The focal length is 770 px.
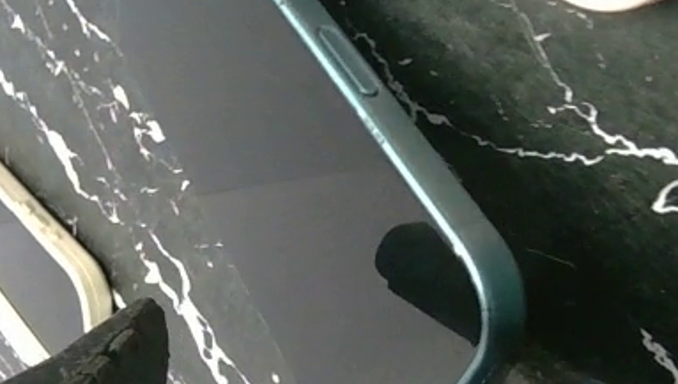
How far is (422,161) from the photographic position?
11.9cm

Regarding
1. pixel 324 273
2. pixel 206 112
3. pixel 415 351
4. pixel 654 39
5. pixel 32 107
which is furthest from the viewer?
pixel 32 107

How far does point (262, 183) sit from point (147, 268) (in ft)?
0.386

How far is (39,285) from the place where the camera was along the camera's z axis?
33.0 centimetres

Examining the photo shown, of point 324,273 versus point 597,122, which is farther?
point 324,273

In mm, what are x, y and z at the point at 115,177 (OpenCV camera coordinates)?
(-77, -5, 264)

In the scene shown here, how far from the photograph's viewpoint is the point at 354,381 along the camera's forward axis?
5.97 inches

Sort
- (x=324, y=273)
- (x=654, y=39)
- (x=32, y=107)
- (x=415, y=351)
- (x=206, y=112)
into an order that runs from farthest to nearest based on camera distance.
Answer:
(x=32, y=107), (x=206, y=112), (x=324, y=273), (x=415, y=351), (x=654, y=39)

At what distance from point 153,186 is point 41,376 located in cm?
14.7

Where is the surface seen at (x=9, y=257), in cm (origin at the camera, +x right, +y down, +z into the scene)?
(-15.5, 3.1, 35.6)

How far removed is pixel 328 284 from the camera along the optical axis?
0.150 metres

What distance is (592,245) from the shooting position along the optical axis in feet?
0.410

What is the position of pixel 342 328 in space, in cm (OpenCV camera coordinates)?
(0.1, 2.7, 14.9)

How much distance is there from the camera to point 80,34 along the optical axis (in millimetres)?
253

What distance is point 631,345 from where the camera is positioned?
124 millimetres

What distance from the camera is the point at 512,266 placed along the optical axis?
112 mm

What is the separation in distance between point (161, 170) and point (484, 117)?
0.129 metres

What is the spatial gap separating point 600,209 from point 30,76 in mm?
245

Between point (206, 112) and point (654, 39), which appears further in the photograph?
point (206, 112)

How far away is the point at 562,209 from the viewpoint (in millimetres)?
128

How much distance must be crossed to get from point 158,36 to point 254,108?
0.169 feet

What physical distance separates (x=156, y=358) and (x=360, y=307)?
0.130ft
